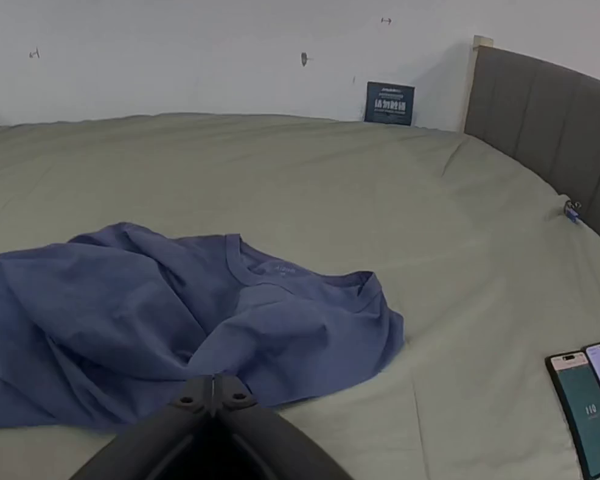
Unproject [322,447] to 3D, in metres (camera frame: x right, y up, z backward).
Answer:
(0.027, -0.170, -0.257)

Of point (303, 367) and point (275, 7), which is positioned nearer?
point (303, 367)

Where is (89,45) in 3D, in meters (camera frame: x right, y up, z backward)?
(-0.678, 0.678, -0.897)

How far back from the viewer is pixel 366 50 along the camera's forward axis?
1.035 m

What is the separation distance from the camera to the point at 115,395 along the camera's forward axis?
0.799 feet

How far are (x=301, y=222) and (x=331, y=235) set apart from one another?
5.2 cm

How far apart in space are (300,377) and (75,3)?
4.193ft

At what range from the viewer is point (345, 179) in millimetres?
657

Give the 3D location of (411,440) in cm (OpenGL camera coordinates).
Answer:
(10.7, -17.2, -26.8)

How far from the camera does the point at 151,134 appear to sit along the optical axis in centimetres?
81.1

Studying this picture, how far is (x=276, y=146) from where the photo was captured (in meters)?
0.777

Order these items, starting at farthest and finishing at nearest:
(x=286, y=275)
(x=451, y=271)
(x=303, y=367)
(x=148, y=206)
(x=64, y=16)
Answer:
(x=64, y=16), (x=148, y=206), (x=451, y=271), (x=286, y=275), (x=303, y=367)

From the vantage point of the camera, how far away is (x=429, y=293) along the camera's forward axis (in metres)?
0.420

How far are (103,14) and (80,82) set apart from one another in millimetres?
262

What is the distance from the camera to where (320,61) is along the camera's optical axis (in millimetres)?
1045

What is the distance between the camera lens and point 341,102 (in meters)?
1.127

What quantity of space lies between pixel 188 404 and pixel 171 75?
3.806 feet

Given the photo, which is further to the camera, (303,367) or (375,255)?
(375,255)

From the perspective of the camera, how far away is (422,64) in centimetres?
107.1

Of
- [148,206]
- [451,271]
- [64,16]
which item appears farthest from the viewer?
[64,16]

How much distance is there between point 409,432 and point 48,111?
4.649 feet

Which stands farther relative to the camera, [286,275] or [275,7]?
[275,7]

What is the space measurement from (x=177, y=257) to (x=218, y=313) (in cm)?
9.0
